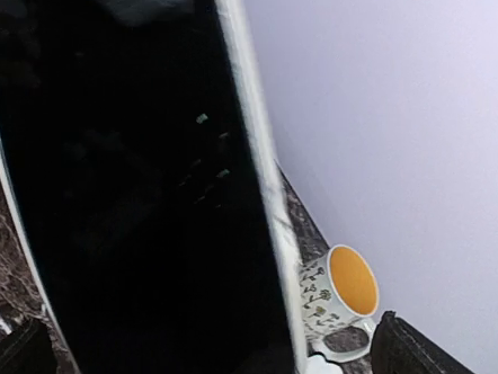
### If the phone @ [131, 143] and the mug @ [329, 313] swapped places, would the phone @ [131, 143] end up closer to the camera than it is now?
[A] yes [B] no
B

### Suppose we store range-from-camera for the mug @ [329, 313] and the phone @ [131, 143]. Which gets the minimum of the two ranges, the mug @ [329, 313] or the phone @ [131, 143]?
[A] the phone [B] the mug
A

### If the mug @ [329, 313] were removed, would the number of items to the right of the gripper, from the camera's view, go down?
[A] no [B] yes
B

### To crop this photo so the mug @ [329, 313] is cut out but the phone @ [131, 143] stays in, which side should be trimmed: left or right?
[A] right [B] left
A

